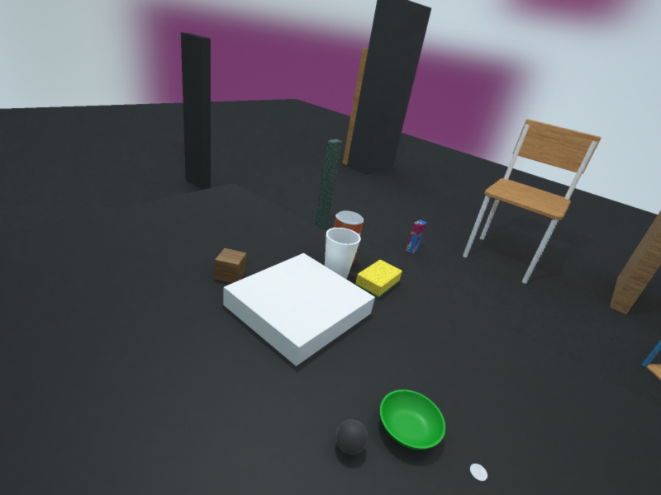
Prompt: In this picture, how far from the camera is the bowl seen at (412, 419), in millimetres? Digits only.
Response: 583

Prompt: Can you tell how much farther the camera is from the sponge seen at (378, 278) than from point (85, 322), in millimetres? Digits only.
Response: 197

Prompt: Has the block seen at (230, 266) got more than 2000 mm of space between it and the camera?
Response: No.

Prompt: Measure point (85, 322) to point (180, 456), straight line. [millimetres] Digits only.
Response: 312

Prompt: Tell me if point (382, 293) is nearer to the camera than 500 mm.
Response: No.

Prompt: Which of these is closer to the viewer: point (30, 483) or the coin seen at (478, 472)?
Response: point (30, 483)

